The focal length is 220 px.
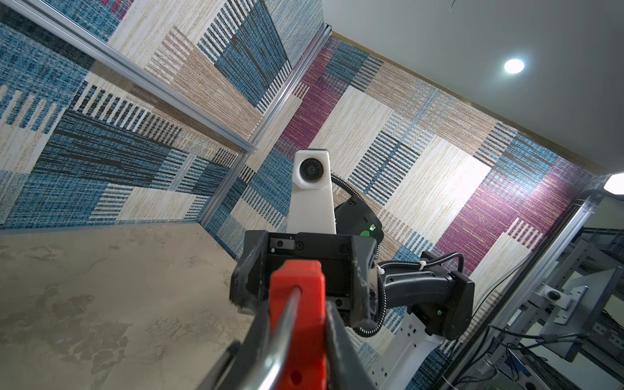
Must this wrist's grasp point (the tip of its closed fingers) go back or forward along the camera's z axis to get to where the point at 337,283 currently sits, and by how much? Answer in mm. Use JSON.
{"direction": "forward", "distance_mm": 101}

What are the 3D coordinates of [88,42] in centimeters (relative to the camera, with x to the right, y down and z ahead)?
(-34.4, -22.4, 35.7)

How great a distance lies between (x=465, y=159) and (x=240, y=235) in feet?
2.92

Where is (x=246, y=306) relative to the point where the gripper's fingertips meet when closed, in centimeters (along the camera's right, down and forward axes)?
(-3.4, 2.2, 5.0)

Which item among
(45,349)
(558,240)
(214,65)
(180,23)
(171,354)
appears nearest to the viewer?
(45,349)

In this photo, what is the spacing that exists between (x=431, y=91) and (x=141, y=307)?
1033mm

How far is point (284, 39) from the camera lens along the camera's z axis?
753mm

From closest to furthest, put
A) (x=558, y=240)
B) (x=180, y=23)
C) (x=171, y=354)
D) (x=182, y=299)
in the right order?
(x=171, y=354)
(x=180, y=23)
(x=182, y=299)
(x=558, y=240)

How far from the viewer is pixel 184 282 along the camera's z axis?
59.8 cm

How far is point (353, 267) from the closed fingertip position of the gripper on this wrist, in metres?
0.07

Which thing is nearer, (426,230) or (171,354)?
(171,354)

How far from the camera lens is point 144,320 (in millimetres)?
446

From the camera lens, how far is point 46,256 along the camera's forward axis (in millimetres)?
425

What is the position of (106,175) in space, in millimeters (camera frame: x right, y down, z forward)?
(-485, -31, 550)

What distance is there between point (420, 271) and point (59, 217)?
0.80m

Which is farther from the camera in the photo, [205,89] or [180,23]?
[205,89]

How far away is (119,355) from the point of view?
37.1 centimetres

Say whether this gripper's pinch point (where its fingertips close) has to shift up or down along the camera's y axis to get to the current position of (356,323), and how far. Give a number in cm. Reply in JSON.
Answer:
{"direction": "down", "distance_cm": 3.0}

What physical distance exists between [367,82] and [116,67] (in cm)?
76.7

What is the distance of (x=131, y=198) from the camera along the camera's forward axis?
64.2cm

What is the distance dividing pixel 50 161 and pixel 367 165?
846 millimetres

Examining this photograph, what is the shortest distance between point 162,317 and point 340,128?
766mm

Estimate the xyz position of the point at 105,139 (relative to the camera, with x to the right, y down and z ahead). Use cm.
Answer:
(-44.9, -10.6, 50.5)

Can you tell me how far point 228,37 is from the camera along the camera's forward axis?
1.927 feet

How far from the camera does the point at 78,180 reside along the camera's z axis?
50.6 centimetres

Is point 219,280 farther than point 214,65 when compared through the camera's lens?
Yes

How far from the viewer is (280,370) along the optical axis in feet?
0.20
